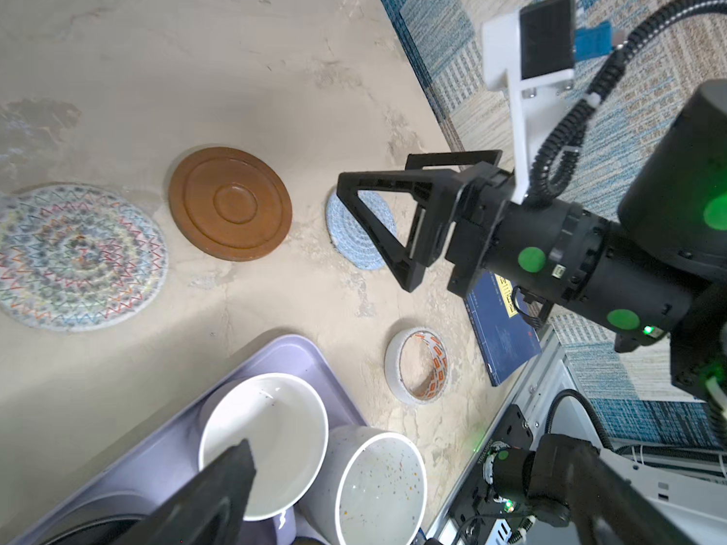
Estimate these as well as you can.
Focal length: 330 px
(1) Sideways distance, fingertips to the tray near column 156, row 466?
Solution: Left: 0.193 metres
(2) Ignoring left-right and up-down, how far ahead of the fingers along the tool axis is the tray?
Solution: Around 0.106 metres
